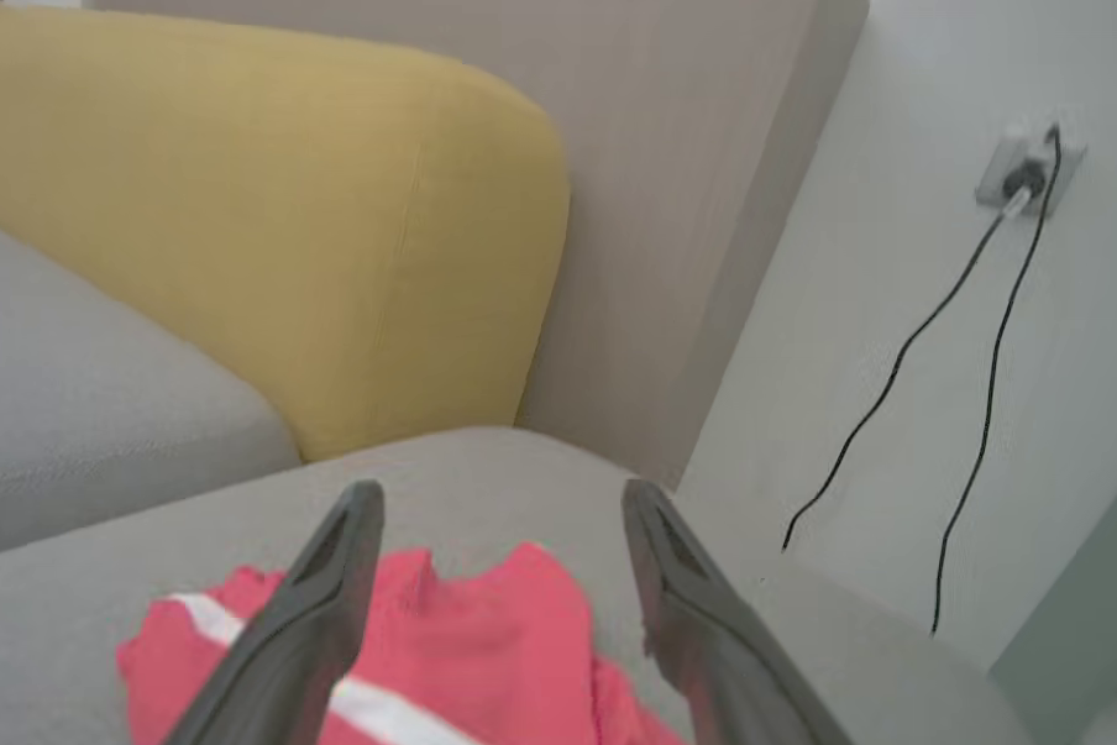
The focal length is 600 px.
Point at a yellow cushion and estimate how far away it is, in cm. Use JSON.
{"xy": [295, 187], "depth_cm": 55.8}
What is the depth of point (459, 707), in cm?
26.4
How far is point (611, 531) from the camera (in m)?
0.466
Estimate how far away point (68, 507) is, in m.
0.432
